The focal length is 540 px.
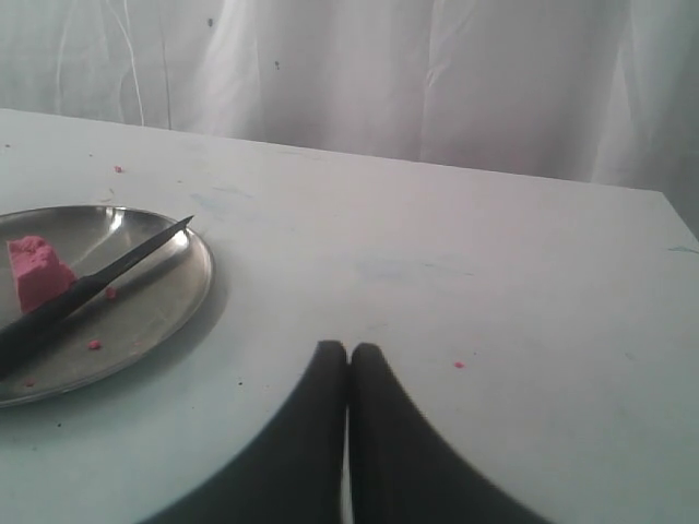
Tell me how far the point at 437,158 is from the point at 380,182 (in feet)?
0.503

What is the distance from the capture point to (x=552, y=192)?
0.612 meters

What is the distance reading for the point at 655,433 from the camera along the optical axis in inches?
12.60

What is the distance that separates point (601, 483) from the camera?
291 millimetres

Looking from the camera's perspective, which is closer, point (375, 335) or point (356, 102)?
point (375, 335)

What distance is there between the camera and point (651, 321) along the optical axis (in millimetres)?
413

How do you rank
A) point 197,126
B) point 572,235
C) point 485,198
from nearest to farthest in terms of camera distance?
1. point 572,235
2. point 485,198
3. point 197,126

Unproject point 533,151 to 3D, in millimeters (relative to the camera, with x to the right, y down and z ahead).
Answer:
(242, -115, 708)

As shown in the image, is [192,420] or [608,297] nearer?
[192,420]

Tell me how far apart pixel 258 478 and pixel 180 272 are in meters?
0.403

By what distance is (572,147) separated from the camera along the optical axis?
0.694 m

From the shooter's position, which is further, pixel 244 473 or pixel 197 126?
pixel 197 126

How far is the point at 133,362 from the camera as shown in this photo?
0.347 m

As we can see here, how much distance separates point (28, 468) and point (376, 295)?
253 millimetres

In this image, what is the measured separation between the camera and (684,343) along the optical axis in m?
0.393

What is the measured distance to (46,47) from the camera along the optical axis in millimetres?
794

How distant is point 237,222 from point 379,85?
0.296 m

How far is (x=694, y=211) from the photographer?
68.8 centimetres

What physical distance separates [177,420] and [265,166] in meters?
0.393

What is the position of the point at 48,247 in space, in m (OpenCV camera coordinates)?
(-0.231, 0.007, 0.419)

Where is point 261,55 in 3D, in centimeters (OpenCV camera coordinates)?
(-11.6, -24.7, 72.8)

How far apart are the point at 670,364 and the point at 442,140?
0.429 m

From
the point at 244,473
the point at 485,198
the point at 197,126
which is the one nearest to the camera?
the point at 244,473
